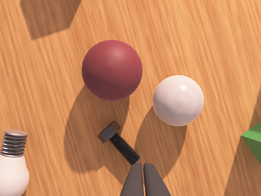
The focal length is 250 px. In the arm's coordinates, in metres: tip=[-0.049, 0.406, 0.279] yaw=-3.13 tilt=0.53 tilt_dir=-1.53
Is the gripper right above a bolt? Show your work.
Bolt: pixel (118, 142)
Where the gripper would land: (136, 122)
Gap right in the image ≈ -0.021 m
Gap up in the image ≈ -0.021 m
Image right, in the arm's axes = (cos(yaw), sin(yaw)) = (cos(-3.13), sin(-3.13)) = (-1.000, -0.012)
Image up, in the arm's axes = (-sin(yaw), cos(yaw)) = (0.012, -1.000)
Move = gap right * image right + gap up * image up = -0.021 * (-1.000, -0.012) + (-0.021) * (0.012, -1.000) = (0.021, 0.021) m
Goal = tip + move = (-0.049, 0.406) + (0.021, 0.021) = (-0.028, 0.427) m
Distance to move = sqrt(0.021^2 + 0.021^2) = 0.030 m
Lined up (within 0.02 m)? 0.030 >= 0.02, so no
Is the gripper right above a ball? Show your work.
Ball: pixel (177, 100)
Where the gripper would land: (136, 122)
Gap right in the image ≈ 0.041 m
Gap up in the image ≈ 0.027 m
Image right, in the arm's axes = (cos(yaw), sin(yaw)) = (cos(-3.13), sin(-3.13)) = (-1.000, -0.012)
Image up, in the arm's axes = (-sin(yaw), cos(yaw)) = (0.012, -1.000)
Move = gap right * image right + gap up * image up = 0.041 * (-1.000, -0.012) + 0.027 * (0.012, -1.000) = (-0.041, -0.027) m
Goal = tip + move = (-0.049, 0.406) + (-0.041, -0.027) = (-0.090, 0.379) m
Distance to move = sqrt((-0.041)^2 + (-0.027)^2) = 0.049 m
Lined up (within 0.02 m)? 0.049 >= 0.02, so no
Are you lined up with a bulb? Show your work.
Bulb: pixel (8, 167)
Where the gripper would land: (136, 122)
Gap right in the image ≈ -0.139 m
Gap up in the image ≈ -0.042 m
Image right, in the arm's axes = (cos(yaw), sin(yaw)) = (cos(-3.13), sin(-3.13)) = (-1.000, -0.012)
Image up, in the arm's axes = (-sin(yaw), cos(yaw)) = (0.012, -1.000)
Move = gap right * image right + gap up * image up = -0.139 * (-1.000, -0.012) + (-0.042) * (0.012, -1.000) = (0.138, 0.044) m
Goal = tip + move = (-0.049, 0.406) + (0.138, 0.044) = (0.089, 0.450) m
Distance to move = sqrt(0.138^2 + 0.044^2) = 0.145 m
Lined up (within 0.02 m)? 0.145 >= 0.02, so no
